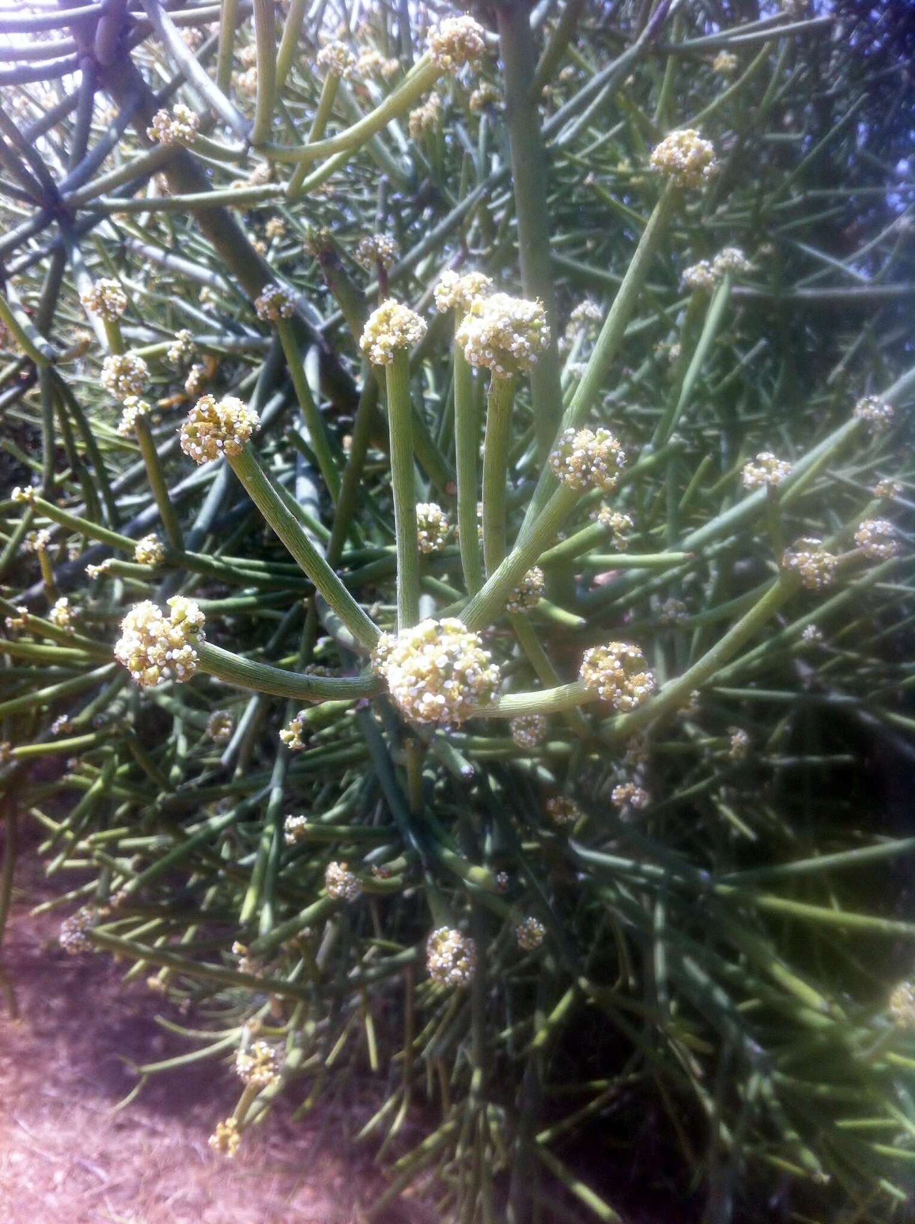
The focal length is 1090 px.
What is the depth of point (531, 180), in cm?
40.4
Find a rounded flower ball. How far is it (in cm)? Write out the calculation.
Position in the image: (440, 672)
Endpoints: (381, 665), (499, 679)
Span in pixels = √((499 − 381)² + (679 − 665)²) = 119 px
Real span ≈ 2.9 cm
Depth = focal length × real span ÷ span in pixels = 1090 × 2.9 ÷ 119 = 26.6 cm
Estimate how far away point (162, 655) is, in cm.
27.1
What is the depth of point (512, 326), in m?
0.277
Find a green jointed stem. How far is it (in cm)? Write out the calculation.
Position in the image: (402, 489)
Endpoints: (397, 349), (407, 628)
Span in pixels = √((407 − 397)² + (628 − 349)²) = 279 px
Real span ≈ 7.9 cm
Depth = focal length × real span ÷ span in pixels = 1090 × 7.9 ÷ 279 = 30.9 cm
